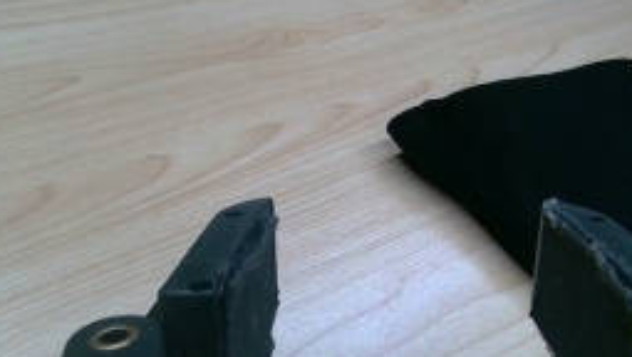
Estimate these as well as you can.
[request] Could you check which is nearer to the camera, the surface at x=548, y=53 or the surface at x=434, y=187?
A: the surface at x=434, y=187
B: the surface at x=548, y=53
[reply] A
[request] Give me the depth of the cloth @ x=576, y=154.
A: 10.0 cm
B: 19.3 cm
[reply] B
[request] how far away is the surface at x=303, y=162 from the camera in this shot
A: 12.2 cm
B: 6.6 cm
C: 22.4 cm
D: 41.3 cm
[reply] C
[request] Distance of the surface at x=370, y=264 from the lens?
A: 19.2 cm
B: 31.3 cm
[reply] A
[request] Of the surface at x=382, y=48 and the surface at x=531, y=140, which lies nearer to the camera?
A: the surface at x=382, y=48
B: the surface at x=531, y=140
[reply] B
